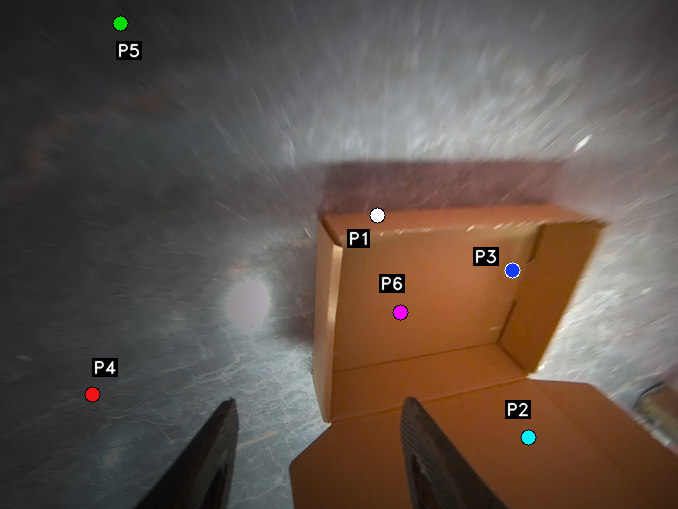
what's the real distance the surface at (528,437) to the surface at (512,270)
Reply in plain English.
The surface at (512,270) lies at a distance from the surface at (528,437) of about 12.2 cm.
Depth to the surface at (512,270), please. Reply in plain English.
Along the camera's viewing axis, the surface at (512,270) is 26.9 cm out.
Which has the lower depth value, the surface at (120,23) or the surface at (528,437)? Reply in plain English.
Of the surface at (120,23) and the surface at (528,437), the camera is closer to the surface at (120,23).
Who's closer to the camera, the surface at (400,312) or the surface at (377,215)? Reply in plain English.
Weighing the surface at (400,312) against the surface at (377,215) for camera distance, the nearer is the surface at (377,215).
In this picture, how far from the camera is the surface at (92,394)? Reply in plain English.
The camera sees the surface at (92,394) at a depth of 19.5 cm.
